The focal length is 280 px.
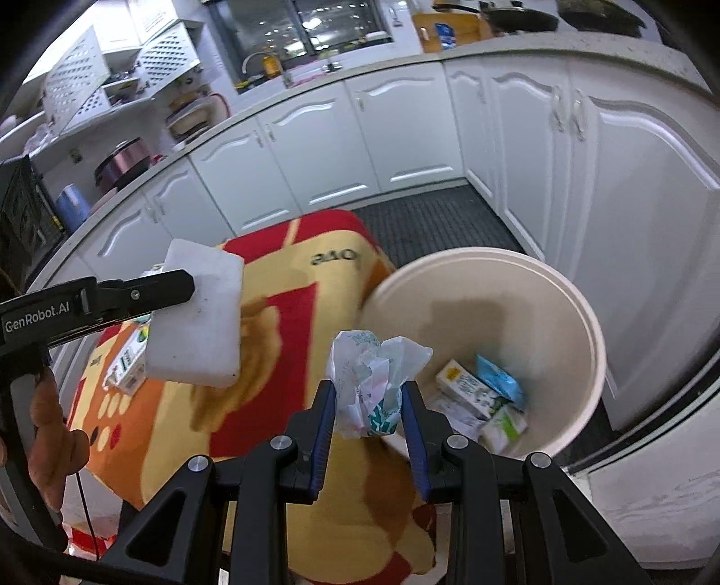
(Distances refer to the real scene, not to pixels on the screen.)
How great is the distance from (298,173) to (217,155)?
472 millimetres

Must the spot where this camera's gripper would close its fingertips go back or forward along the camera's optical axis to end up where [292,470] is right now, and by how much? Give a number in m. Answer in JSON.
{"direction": "back", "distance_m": 0.059}

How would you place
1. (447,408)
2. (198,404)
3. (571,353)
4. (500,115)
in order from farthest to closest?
(500,115) → (447,408) → (571,353) → (198,404)

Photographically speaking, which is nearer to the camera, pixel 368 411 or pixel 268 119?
pixel 368 411

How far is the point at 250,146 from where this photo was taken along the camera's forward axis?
113.2 centimetres

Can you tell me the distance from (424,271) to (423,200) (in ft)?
3.777

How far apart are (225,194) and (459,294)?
1489 mm

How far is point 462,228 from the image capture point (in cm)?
108.4

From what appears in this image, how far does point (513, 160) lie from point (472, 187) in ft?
2.127

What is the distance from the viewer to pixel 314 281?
26.2 cm

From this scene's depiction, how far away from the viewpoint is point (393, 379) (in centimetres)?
12.4

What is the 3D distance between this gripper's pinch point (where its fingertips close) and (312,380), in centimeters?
7.2

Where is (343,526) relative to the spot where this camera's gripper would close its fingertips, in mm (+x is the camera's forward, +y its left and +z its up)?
(8, 13, -92)

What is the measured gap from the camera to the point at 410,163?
1.244 metres

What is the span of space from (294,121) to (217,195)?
62.1 centimetres

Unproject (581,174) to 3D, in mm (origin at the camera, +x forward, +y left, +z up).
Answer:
(378, -449, 299)

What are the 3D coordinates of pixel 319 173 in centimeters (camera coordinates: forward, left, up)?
(129.0, 22.4, 75.7)

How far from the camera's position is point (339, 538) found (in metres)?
0.130

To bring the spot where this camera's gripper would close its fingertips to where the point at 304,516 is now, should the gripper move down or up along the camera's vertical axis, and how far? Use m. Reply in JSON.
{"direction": "down", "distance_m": 0.077}

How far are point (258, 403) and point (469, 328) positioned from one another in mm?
326

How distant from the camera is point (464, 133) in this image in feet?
3.369

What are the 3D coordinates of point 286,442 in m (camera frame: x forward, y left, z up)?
(0.076, 0.023, -0.037)

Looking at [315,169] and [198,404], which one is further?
[315,169]

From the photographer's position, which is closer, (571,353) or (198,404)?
(198,404)

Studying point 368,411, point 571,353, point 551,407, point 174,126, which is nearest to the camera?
point 368,411

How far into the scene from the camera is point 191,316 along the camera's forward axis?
13.2 cm

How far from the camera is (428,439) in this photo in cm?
8.0
